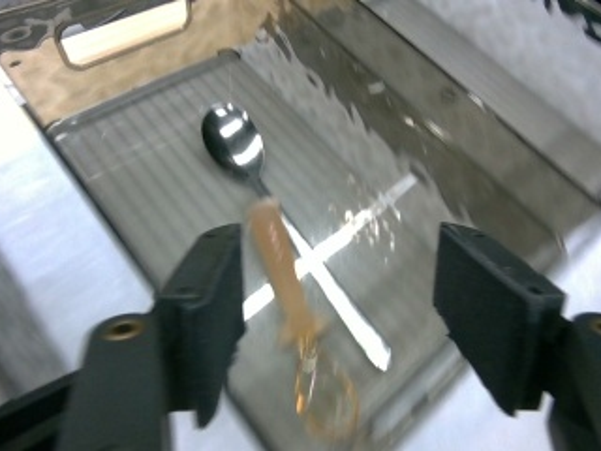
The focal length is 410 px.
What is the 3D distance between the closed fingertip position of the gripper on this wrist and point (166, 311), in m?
0.056

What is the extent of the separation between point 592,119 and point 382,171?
0.599 ft

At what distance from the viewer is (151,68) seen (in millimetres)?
284

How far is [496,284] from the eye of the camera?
7.5 cm

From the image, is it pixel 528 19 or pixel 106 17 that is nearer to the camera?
pixel 106 17

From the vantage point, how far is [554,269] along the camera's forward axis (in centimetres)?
26.3

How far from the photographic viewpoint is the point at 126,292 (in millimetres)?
222

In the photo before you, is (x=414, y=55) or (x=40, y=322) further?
(x=414, y=55)

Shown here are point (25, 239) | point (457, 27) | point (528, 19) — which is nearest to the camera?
point (25, 239)

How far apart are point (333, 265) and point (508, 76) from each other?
244 mm

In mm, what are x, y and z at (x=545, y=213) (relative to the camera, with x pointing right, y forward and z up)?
(134, 220, 7)

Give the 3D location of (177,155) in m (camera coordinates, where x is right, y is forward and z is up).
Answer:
(-0.079, 0.265, 0.046)

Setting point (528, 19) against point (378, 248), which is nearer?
point (378, 248)

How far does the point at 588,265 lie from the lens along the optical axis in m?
0.267

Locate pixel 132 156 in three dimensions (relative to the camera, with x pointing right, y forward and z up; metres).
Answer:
(-0.107, 0.261, 0.044)

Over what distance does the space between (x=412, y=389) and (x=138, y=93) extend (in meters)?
0.259

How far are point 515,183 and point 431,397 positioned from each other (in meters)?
0.126

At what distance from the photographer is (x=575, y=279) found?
0.857 ft

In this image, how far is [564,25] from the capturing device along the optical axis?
0.296 metres

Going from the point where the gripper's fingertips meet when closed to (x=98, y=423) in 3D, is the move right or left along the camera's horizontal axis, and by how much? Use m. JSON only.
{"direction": "left", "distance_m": 0.035}

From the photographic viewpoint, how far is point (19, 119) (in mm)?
266

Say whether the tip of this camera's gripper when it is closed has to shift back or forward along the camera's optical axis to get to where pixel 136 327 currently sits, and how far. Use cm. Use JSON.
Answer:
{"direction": "back", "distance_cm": 4.7}

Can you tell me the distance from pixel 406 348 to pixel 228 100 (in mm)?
204

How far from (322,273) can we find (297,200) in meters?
0.052

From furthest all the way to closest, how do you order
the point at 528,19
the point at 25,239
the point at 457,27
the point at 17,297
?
the point at 457,27 > the point at 528,19 > the point at 25,239 > the point at 17,297

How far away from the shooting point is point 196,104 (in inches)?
11.33

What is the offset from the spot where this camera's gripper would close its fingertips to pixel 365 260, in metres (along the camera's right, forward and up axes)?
(0.028, 0.134, -0.014)
